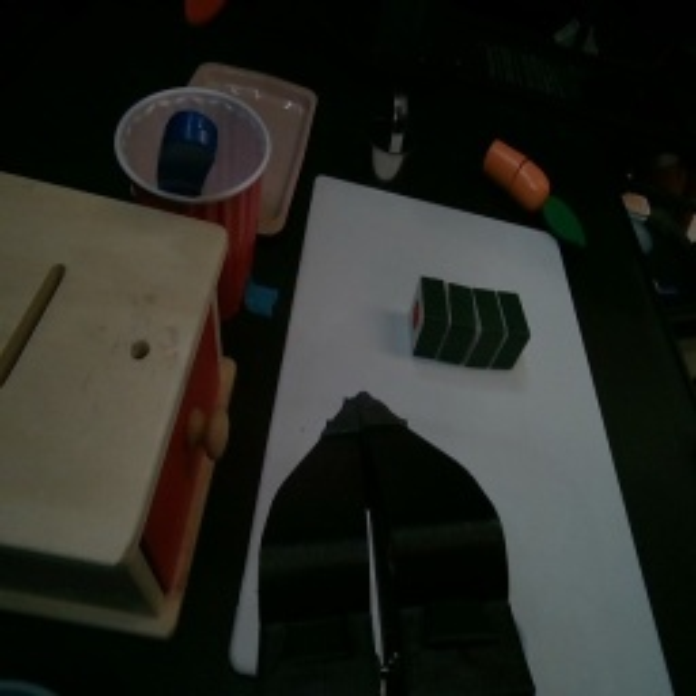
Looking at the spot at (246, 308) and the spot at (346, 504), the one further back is the spot at (246, 308).
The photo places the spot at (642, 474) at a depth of 34 centimetres.
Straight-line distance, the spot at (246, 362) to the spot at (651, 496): 33 centimetres.
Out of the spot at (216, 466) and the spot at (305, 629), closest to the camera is the spot at (305, 629).
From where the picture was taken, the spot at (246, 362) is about 33 centimetres away.
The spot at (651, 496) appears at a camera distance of 33 centimetres.
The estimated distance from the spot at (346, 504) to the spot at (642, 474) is 35 centimetres.
